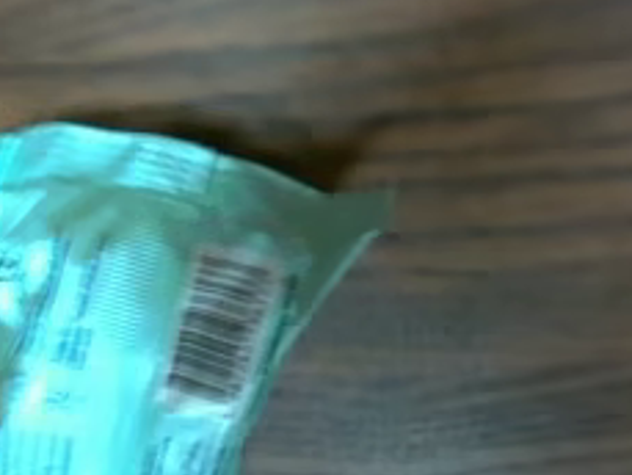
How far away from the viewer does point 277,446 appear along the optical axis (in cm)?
19.3

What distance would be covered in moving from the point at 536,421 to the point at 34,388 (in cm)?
9.9

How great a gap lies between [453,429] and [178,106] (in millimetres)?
85

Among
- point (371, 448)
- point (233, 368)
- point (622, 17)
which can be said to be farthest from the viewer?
point (371, 448)

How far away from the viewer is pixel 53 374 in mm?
146

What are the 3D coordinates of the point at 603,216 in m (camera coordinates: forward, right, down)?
(0.174, 0.050, -0.003)

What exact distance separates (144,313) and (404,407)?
2.69 inches

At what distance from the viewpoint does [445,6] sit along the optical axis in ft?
0.540

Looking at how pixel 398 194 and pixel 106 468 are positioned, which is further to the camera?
pixel 398 194

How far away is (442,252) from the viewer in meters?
0.178

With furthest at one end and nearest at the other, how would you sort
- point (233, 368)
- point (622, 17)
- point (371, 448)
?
1. point (371, 448)
2. point (622, 17)
3. point (233, 368)

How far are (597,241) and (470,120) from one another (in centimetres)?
3.2

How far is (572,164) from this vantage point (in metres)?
0.171

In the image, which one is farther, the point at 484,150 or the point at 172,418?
the point at 484,150

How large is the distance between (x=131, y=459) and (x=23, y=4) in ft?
0.293

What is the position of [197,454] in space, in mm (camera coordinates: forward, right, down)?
(143, -19, 35)

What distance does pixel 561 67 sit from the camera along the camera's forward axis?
167 mm

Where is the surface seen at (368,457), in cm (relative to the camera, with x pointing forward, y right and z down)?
(19.2, 1.0, 4.6)

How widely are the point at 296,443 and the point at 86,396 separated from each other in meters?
0.061

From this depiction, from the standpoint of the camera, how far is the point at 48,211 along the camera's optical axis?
149 mm

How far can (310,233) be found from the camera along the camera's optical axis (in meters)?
0.154

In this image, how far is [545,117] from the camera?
0.555 ft
